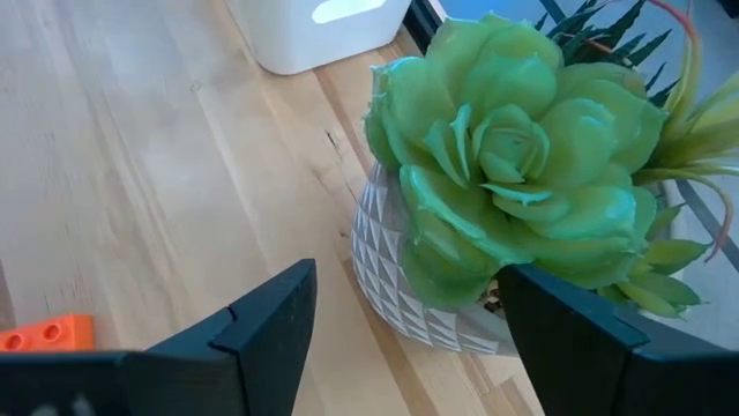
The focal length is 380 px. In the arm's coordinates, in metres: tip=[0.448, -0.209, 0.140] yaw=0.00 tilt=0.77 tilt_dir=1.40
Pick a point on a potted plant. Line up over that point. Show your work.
Potted plant: at (507, 150)
Going straight down, the gripper lands at: (401, 281)
Offset right in the image ≈ 0.028 m
Offset up in the image ≈ 0.036 m
Image right, in the arm's axes = (cos(yaw), sin(yaw)) = (cos(0.00), sin(0.00)) = (1.000, 0.000)
Image up, in the arm's axes = (-sin(yaw), cos(yaw)) = (0.000, 1.000)
Move = offset right × image right + offset up × image up = 0.028 × (1.000, 0.000) + 0.036 × (0.000, 1.000) = (0.028, 0.036) m
New position = tip + move = (0.448, -0.209) + (0.028, 0.036) = (0.476, -0.173) m
Length of the move = √(0.028² + 0.036²) = 0.046 m
Lined up before moving (within 0.02 m)? 0.046 ≥ 0.02, so no
